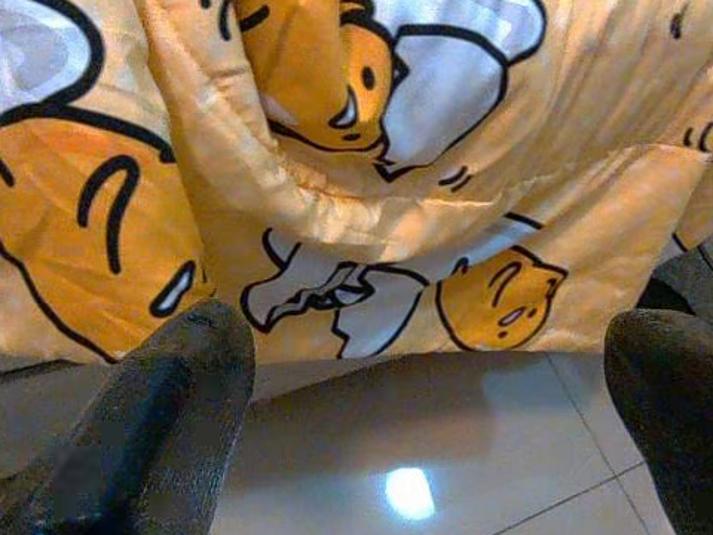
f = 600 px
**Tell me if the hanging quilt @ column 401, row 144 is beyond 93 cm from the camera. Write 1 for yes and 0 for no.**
0

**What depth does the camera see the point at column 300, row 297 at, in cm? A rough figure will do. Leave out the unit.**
47

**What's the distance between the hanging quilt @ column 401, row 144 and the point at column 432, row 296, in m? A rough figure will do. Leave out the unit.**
0.20

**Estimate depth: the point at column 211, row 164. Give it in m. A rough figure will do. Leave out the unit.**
0.32

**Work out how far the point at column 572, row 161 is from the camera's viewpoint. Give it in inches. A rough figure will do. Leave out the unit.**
19

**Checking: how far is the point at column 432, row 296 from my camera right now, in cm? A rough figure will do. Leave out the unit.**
55

